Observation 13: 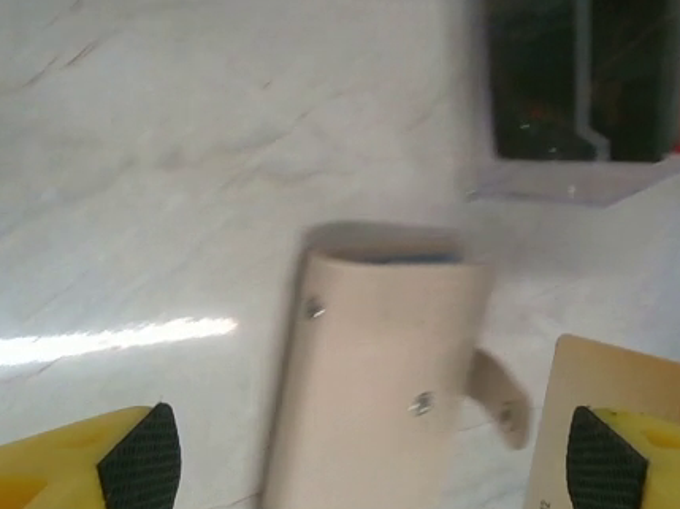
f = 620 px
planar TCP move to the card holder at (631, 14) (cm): 7.6 right; 4.3 up
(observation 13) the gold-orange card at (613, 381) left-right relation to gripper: right
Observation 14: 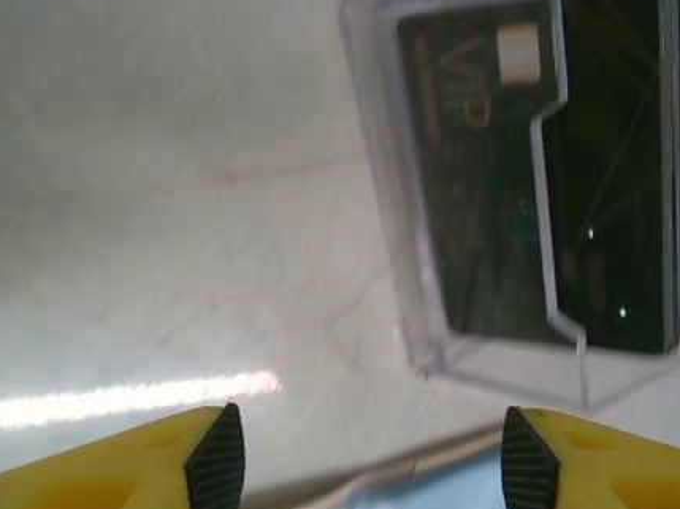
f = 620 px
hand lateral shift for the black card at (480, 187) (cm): 2.5 right
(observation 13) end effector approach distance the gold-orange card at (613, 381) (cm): 7.0
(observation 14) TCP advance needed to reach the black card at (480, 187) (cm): 6.2
